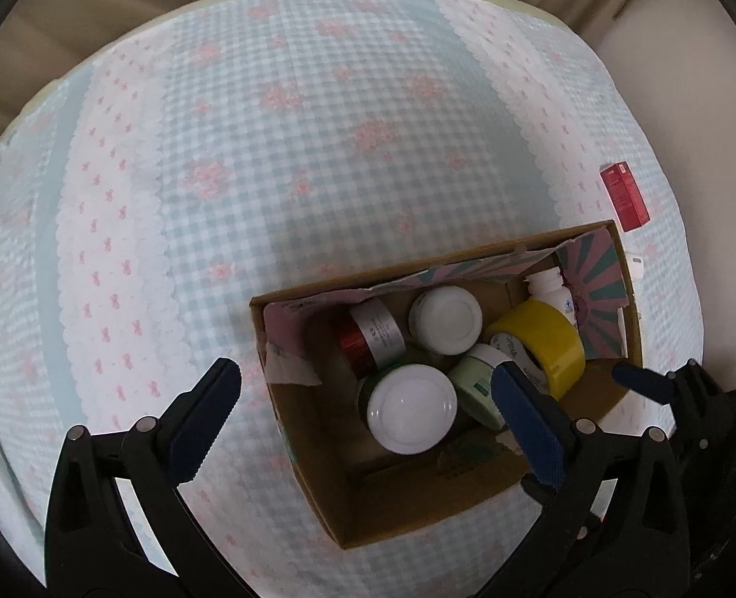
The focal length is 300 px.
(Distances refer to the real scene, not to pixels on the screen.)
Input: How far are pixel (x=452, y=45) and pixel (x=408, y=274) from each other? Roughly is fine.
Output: 37 cm.
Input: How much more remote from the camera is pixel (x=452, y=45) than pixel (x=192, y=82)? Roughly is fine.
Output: 6 cm.
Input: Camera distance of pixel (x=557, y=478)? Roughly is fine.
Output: 6 cm.
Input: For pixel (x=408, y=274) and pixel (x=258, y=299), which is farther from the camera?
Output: Pixel (x=408, y=274).
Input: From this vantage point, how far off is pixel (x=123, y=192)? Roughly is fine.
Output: 21 cm.
